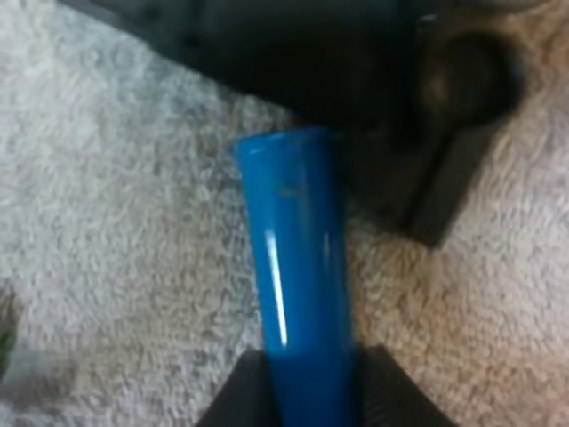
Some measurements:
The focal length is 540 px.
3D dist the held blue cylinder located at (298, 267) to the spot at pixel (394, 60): 3.5 centimetres
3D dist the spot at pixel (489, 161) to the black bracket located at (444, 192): 1.6 centimetres
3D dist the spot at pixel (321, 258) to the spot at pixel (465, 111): 3.3 centimetres
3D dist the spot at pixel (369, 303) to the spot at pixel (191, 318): 3.7 centimetres
